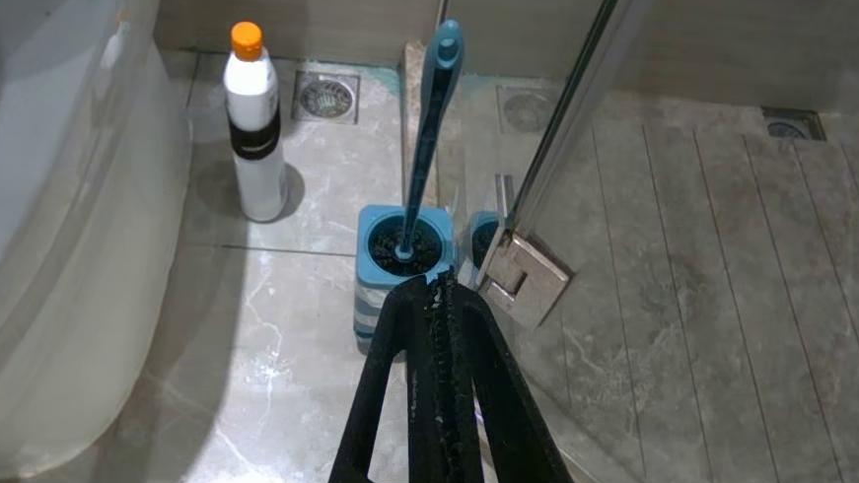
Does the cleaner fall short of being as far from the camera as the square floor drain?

yes

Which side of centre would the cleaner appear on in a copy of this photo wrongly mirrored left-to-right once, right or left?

right

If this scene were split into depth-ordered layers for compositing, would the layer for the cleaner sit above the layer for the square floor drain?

yes

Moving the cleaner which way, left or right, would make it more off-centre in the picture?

left

